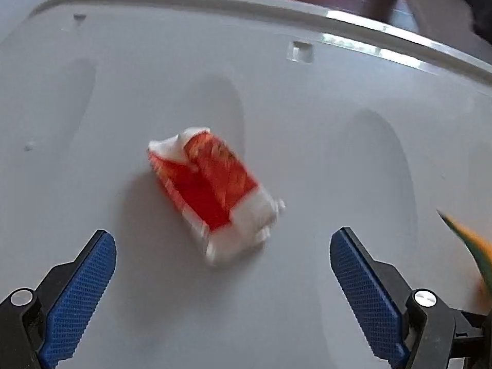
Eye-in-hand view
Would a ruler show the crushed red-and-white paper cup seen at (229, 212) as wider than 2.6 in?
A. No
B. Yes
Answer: A
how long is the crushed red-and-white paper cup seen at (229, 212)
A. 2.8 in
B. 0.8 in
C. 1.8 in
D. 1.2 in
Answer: A
